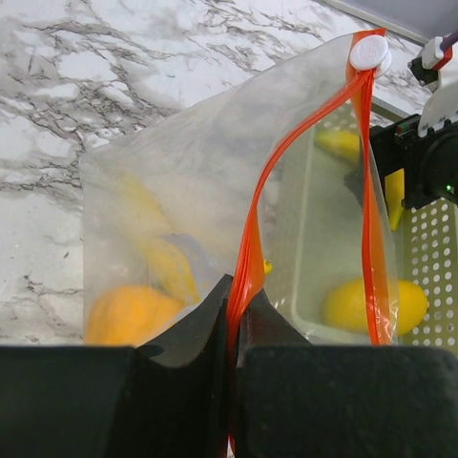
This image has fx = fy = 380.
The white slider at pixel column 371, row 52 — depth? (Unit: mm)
147
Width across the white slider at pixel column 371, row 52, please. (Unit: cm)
1.7
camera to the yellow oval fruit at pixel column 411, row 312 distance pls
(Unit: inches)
16.1
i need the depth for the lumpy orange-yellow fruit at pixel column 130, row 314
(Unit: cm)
31.4
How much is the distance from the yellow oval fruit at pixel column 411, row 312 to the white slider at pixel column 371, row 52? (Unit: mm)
331
